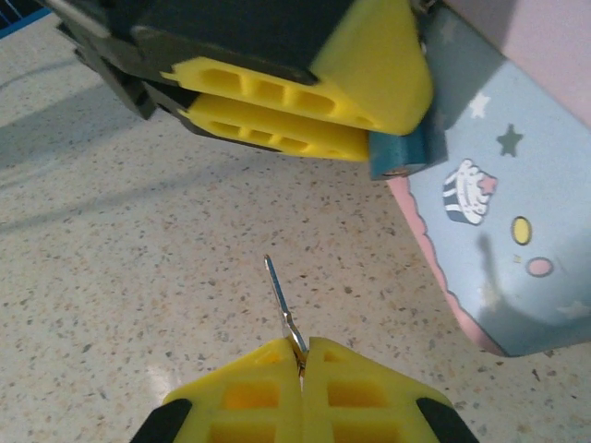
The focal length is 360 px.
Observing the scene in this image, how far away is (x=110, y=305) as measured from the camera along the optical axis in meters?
0.197

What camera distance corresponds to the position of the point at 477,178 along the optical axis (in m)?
0.094

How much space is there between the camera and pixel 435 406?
0.198ft

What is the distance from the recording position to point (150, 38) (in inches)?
2.93

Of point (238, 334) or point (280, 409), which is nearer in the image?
point (280, 409)

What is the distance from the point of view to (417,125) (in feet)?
0.339

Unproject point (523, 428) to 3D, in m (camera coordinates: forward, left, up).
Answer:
(0.125, -0.079, -0.071)

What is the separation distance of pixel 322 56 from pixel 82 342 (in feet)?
0.622

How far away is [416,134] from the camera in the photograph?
0.103 metres

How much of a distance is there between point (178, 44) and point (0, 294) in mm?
232

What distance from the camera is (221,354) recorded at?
0.167m

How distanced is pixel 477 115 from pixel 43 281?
9.69 inches

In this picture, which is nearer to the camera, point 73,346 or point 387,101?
point 387,101

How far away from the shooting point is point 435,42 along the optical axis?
0.104m

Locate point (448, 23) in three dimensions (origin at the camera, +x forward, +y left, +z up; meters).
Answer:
(0.100, -0.042, 0.056)

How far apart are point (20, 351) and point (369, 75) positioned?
226mm

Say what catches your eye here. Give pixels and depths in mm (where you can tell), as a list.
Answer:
- key (279, 293)
- tin (499, 174): 88 mm

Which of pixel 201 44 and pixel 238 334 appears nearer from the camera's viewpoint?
pixel 201 44
